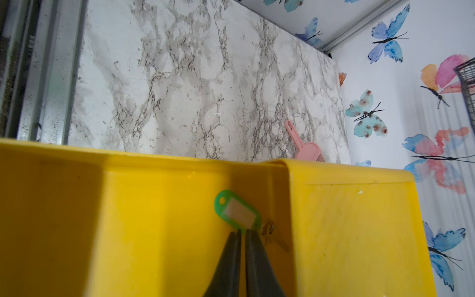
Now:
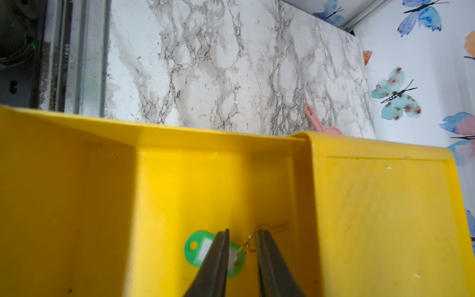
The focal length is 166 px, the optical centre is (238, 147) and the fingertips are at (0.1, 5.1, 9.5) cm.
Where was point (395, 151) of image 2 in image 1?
[365, 176]
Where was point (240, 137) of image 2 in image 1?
[221, 163]
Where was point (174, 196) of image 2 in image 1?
[146, 219]
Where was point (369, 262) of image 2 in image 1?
[342, 288]
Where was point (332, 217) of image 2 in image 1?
[308, 246]
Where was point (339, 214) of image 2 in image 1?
[315, 242]
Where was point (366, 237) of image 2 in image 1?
[339, 263]
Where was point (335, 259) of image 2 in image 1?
[310, 287]
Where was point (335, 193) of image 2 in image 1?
[312, 221]
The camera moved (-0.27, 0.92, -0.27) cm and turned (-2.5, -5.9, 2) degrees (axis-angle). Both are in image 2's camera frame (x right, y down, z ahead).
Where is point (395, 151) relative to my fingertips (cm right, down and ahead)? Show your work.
Same point in image 1: (365, 176)
Lens distortion: small, but non-square pixels can throw off triangulation
Depth by eye: about 12.5 cm
Right of the camera = (x - centre x) * depth / focal length = (395 - 238) * 12.5 / 166 = 11.8 cm
Down from the camera = (y - centre y) * depth / focal length = (151 - 147) * 12.5 / 166 = 0.3 cm
From the fingertips = (right, down, depth) - fingertips = (11.8, 0.3, 12.5) - (0.1, 5.1, 9.5) = (11.7, -4.8, 3.0) cm
Would the fingertips close on that exact spot? no
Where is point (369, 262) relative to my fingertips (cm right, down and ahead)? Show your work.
Same point in image 1: (342, 288)
Lens distortion: small
With the camera's turn undone = (342, 288) rotated by (2.5, 5.9, -2) degrees = (368, 282)
Parallax in y = 282 - 262 = 20 px
Pixels from centre = 282 - 147 = 135 px
Depth = (focal length * move down - pixels from centre * move ahead) / parallax = (166 * 0.92 - 135 * (-0.27)) / 20 = (152.72 - (-36.45)) / 20 = 189.17 / 20 = 9.5 cm
Right of the camera: about 7.5 cm
Down from the camera: about 6.1 cm
From the fingertips = (right, down, depth) - fingertips = (7.5, 6.1, 9.5) - (0.1, 5.1, 9.5) = (7.4, 1.0, 0.0) cm
Would the fingertips close on that exact spot? no
